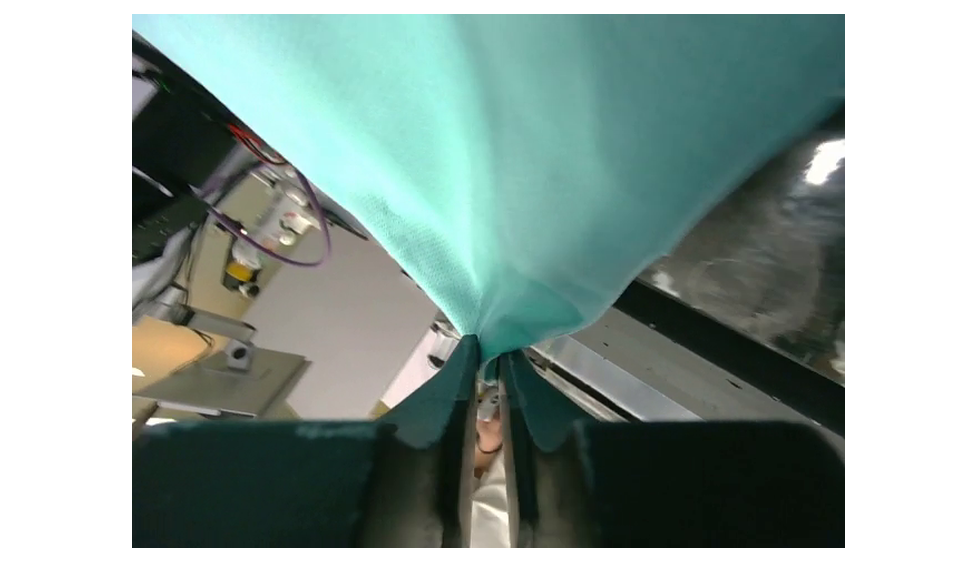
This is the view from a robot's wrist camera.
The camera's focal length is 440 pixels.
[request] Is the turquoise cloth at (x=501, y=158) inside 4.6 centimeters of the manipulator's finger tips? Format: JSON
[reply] {"estimate": false}
